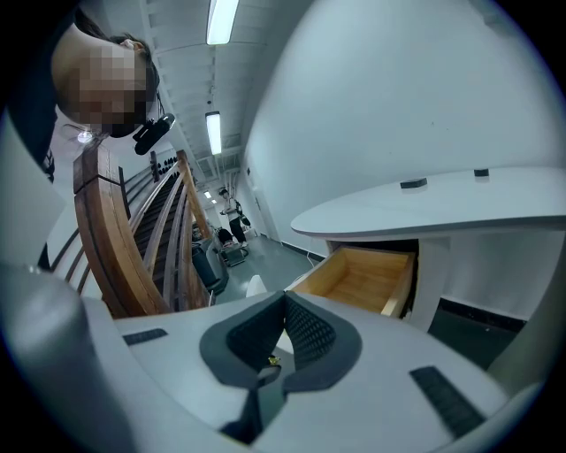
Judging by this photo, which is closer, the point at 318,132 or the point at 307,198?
the point at 318,132

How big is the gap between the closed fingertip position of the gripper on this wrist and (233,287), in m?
1.965

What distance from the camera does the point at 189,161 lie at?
2511 mm

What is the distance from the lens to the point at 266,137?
1.644 m

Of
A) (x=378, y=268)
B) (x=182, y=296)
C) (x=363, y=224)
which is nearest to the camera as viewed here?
(x=363, y=224)

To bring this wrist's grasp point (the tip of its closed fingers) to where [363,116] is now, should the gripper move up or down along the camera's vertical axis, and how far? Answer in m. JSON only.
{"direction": "up", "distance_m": 0.660}

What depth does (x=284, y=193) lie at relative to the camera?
1832mm

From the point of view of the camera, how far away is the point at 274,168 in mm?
1793

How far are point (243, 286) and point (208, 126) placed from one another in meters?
2.394

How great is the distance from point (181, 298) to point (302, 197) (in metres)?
1.476

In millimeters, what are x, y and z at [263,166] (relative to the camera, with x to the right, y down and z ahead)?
(-368, -982, 2130)

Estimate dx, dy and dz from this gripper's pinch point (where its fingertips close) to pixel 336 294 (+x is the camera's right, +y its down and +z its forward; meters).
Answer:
(0.165, 0.161, 0.256)

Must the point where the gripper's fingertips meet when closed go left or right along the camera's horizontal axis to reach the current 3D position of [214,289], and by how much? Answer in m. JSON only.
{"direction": "left", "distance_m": 0.918}

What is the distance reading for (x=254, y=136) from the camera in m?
1.980

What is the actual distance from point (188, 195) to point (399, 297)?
2.656 metres

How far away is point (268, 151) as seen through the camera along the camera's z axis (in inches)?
69.21

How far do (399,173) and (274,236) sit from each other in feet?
9.090

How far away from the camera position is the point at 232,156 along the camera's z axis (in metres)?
3.234

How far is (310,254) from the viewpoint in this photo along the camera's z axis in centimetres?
174.4

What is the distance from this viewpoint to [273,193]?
216.0cm

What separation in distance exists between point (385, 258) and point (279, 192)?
5.970 feet

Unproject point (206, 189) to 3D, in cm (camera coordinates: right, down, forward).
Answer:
(-261.0, -115.8, 397.1)

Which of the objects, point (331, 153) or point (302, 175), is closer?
point (331, 153)

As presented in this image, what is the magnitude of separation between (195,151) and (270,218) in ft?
7.701

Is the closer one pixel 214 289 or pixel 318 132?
pixel 318 132

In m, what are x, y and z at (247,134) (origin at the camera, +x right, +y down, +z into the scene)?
(-0.724, -1.729, 2.221)

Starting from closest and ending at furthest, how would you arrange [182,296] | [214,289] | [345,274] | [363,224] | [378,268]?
[363,224] < [378,268] < [345,274] < [182,296] < [214,289]
